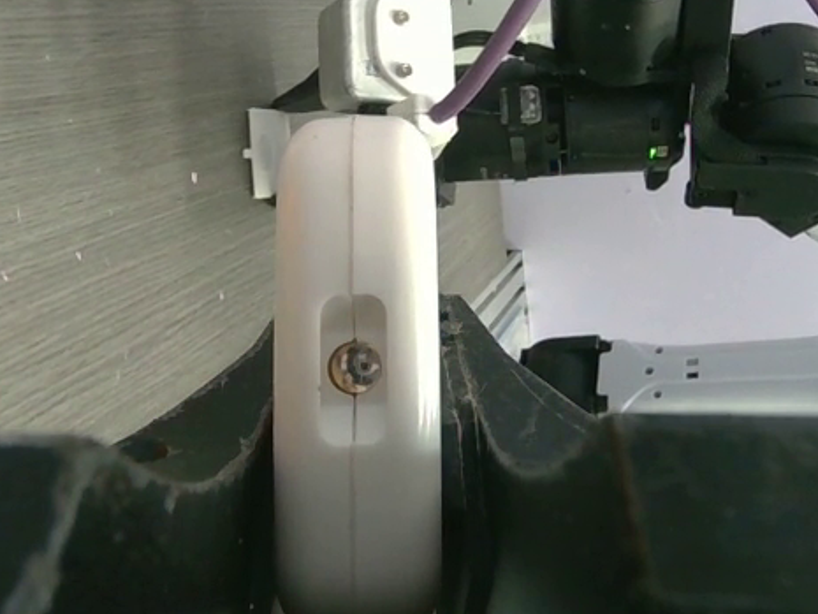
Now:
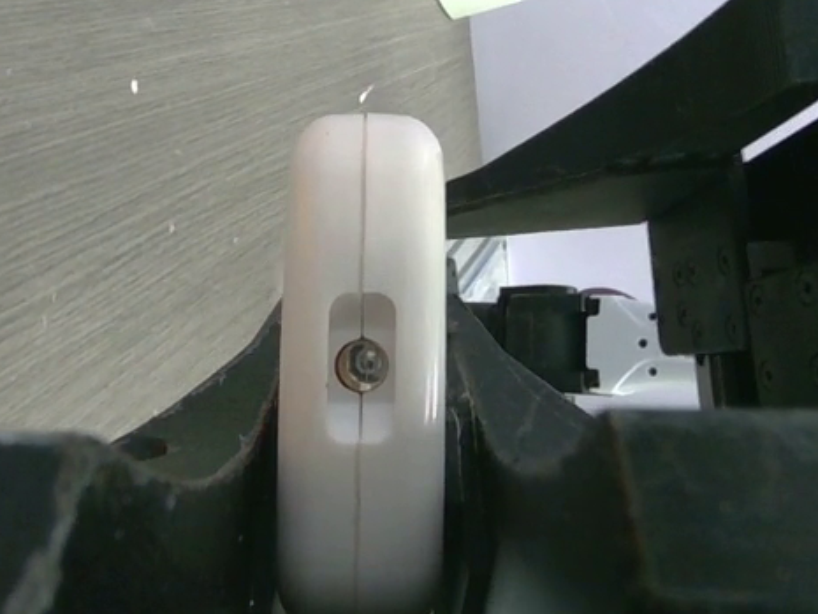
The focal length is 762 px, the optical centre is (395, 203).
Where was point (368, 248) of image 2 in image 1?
moved
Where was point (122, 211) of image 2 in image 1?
[181, 283]
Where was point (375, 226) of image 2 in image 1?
moved
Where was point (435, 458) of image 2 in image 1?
moved
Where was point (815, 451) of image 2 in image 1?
on the gripper
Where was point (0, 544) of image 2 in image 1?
on the gripper
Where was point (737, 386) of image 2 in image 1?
moved
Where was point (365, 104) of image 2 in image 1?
hidden
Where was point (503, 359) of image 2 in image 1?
on the gripper
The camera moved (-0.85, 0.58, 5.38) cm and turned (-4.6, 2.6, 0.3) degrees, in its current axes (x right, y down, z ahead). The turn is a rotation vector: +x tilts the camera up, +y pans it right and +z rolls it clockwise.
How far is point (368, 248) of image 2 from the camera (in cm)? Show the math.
Same point in image 1: it moved, so can't triangulate
Estimated depth ≈ 8.1 cm
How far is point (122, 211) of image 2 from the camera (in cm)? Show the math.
Same point in image 1: (181, 283)
Lens distortion: small
With the camera's turn undone = (181, 283) rotated by (4.6, -2.6, -0.3) degrees = (145, 223)
Shift in x = 145 - 122 = 23 px
Pixels from centre = 145 - 395 = -250 px
Depth = (focal length * move right - pixels from centre * move ahead) / shift = (762 * (-0.85) - (-250) * 5.38) / 23 = (-647.7 - (-1345)) / 23 = 697.3 / 23 = 30.3 cm
